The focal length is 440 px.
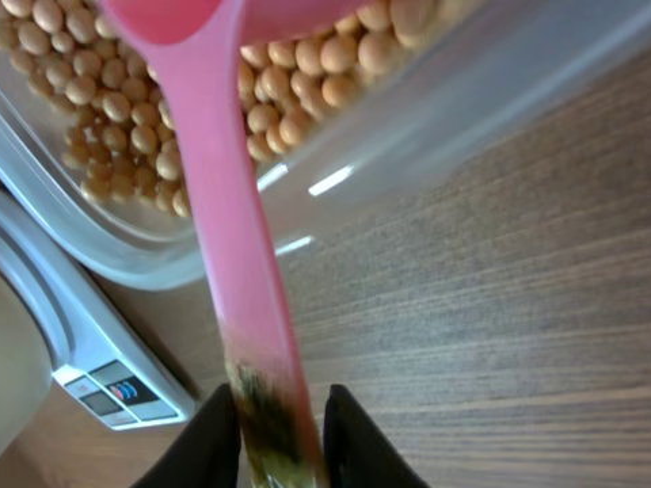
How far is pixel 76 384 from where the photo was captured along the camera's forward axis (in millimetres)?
333

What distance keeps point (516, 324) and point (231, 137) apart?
0.115 m

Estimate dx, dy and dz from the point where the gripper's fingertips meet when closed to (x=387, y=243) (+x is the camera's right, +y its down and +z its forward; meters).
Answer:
(0.029, -0.035, 0.055)

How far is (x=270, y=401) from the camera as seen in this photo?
7.4cm

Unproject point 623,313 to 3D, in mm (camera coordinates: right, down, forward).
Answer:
(80, 19, 126)

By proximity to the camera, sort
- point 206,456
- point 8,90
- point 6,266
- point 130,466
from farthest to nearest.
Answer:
point 130,466 → point 6,266 → point 8,90 → point 206,456

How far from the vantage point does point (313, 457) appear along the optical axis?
77 mm

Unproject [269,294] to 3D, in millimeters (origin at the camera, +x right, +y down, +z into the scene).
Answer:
(-9, 8, 69)

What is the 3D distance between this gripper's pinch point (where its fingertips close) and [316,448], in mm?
19

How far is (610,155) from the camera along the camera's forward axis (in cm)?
10.8

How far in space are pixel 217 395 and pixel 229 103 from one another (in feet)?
0.178

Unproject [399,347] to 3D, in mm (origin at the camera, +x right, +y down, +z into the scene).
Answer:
(28, 40, 172)

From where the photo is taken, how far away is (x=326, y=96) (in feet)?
0.271

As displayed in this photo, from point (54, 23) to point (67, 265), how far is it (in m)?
0.194

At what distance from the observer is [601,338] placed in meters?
0.132

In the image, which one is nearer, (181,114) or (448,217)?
(181,114)

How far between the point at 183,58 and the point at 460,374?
0.471ft

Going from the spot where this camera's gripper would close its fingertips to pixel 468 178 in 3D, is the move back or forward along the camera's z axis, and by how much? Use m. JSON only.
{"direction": "forward", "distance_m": 0.031}

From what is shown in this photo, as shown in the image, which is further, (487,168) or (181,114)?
(487,168)

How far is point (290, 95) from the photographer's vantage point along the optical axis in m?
0.089

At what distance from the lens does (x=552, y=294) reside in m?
0.132

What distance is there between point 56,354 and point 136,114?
0.766 feet

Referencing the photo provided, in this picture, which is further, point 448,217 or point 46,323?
point 46,323

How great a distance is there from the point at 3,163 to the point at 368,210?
0.104 meters

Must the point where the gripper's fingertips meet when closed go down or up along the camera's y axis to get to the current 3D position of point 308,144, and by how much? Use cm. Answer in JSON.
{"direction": "up", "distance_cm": 5.4}

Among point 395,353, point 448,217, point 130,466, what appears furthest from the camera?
point 130,466

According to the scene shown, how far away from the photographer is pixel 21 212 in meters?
0.249
